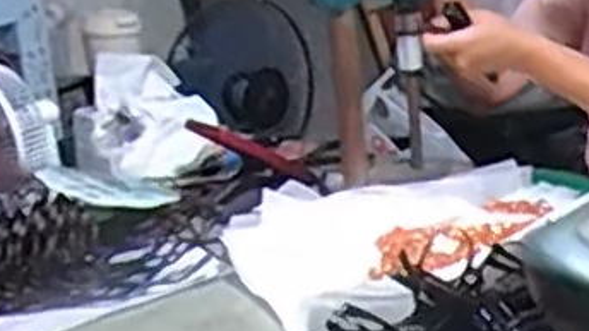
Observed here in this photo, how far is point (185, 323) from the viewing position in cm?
112.0

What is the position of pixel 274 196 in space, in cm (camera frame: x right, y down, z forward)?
(-2.2, 3.5, 124.4)

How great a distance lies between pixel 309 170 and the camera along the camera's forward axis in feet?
5.048

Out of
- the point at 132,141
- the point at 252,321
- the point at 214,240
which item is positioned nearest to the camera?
the point at 252,321

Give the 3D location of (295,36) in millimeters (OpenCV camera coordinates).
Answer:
(2, -246, 2096)

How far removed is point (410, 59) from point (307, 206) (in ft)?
0.728

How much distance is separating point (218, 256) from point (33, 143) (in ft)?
1.325

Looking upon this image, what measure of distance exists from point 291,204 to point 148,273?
0.178 metres

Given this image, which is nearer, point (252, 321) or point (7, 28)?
point (252, 321)

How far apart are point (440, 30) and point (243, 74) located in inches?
30.36

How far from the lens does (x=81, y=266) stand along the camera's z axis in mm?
1183

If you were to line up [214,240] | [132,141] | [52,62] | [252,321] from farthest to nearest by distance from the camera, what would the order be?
[52,62] > [132,141] > [214,240] > [252,321]

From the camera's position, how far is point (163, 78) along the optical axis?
154.0cm

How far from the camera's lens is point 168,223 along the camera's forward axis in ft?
4.233

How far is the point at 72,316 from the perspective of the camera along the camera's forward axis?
115.0cm

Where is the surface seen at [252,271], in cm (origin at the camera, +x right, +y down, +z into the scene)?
(-4.5, 11.6, 119.5)

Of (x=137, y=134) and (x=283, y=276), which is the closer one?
(x=283, y=276)

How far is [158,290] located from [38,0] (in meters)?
0.537

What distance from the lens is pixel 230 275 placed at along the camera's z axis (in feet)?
3.914

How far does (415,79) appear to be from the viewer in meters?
1.323

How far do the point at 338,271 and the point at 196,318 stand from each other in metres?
0.175

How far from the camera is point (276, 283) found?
1192mm
